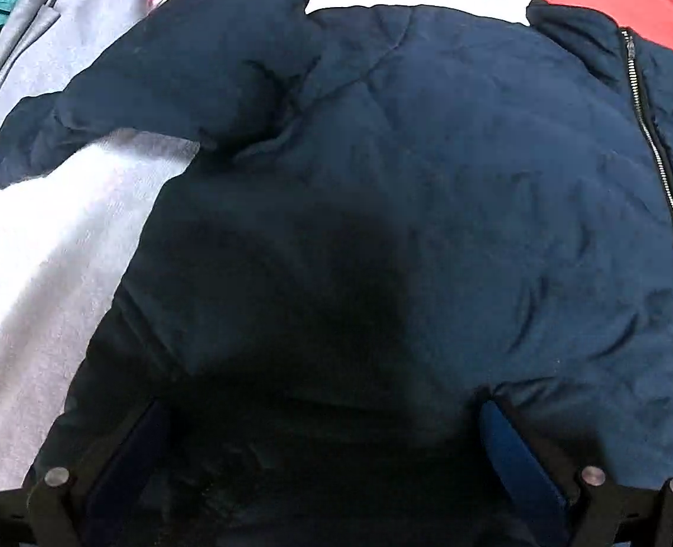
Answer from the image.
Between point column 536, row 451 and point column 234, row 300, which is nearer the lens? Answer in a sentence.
In the depth comparison of point column 234, row 300 and point column 536, row 451, the closer one is point column 536, row 451.
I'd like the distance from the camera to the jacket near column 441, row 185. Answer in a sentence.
The jacket near column 441, row 185 has a depth from the camera of 13cm.
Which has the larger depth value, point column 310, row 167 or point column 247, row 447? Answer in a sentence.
Comparing how far point column 310, row 167 and point column 247, row 447 are from the camera, the farther is point column 310, row 167.
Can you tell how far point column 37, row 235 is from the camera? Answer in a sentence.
The picture puts point column 37, row 235 at a depth of 16cm.
